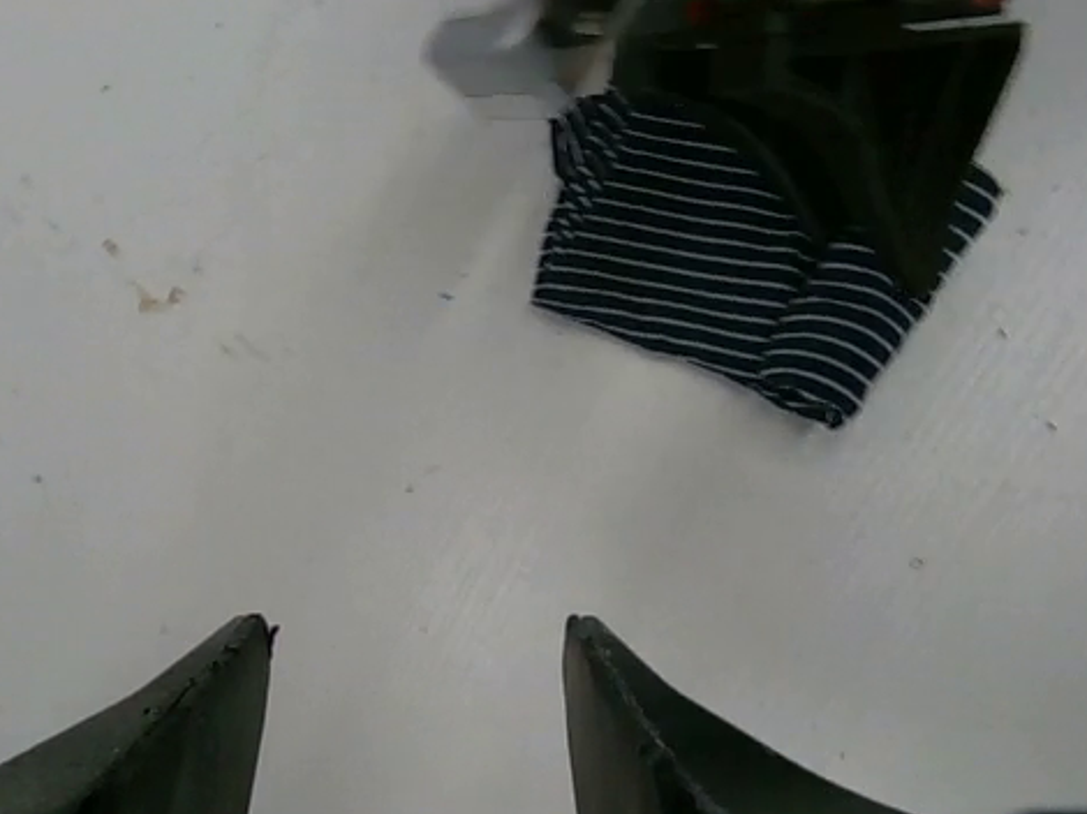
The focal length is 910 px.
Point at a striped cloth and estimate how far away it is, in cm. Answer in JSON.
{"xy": [674, 253], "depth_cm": 33.7}
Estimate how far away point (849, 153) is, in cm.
25.3
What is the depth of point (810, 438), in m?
0.331
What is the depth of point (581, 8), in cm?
19.2
